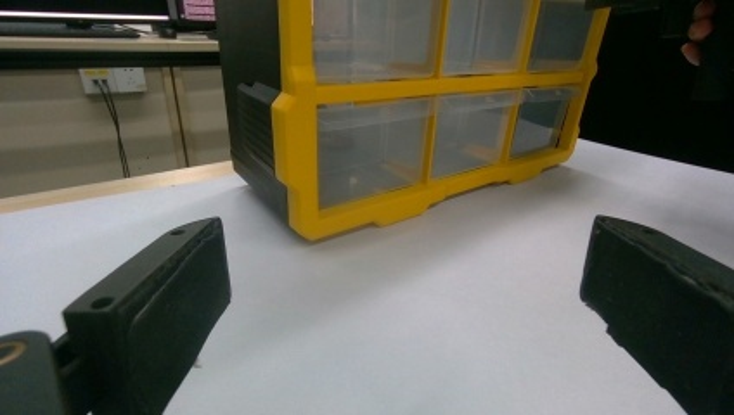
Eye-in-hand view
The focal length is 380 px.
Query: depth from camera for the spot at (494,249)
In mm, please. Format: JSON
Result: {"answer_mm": 302}
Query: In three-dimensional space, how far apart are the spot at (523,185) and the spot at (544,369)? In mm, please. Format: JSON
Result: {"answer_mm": 267}
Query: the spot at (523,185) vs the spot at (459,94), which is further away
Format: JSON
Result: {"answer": "spot at (523,185)"}
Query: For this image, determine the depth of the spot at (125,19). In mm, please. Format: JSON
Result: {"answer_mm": 1121}
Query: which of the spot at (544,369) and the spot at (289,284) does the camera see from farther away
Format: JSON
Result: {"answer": "spot at (289,284)"}
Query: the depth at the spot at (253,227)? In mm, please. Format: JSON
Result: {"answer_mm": 319}
